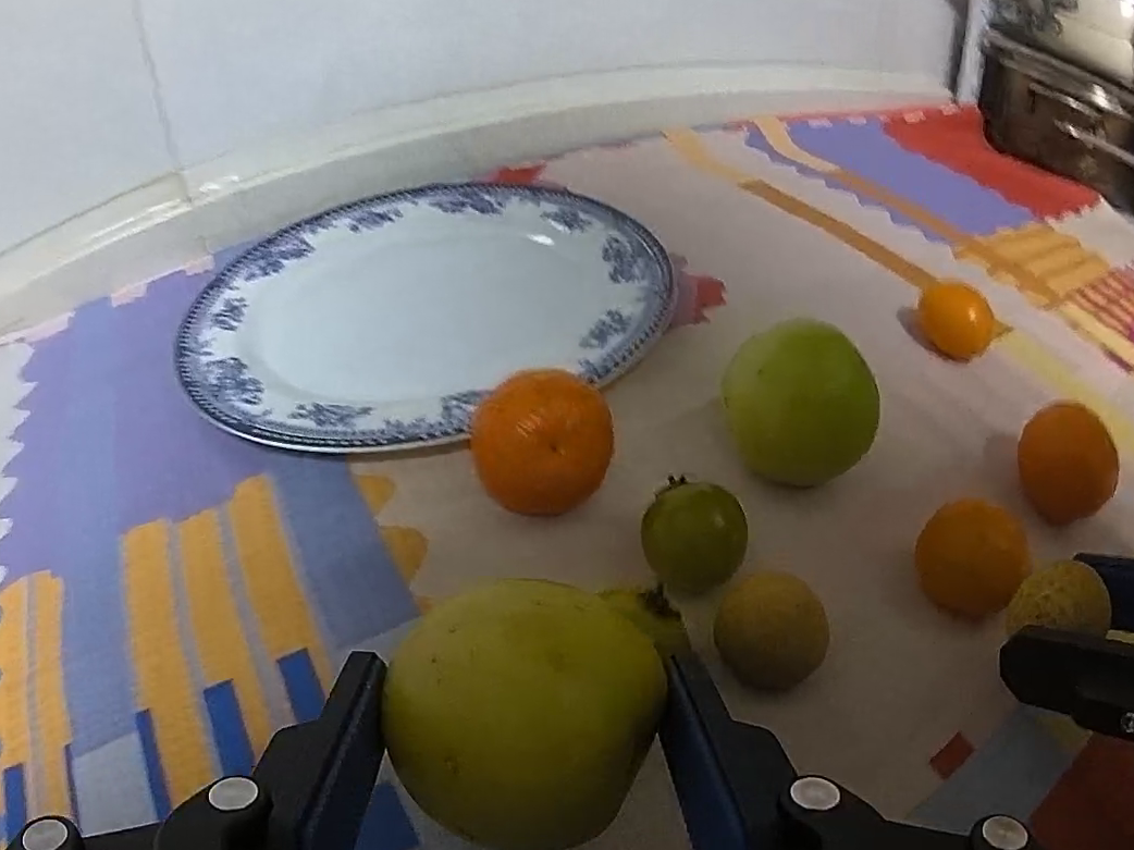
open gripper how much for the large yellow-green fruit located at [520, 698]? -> 4.5 centimeters
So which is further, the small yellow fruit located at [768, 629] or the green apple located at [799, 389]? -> the green apple
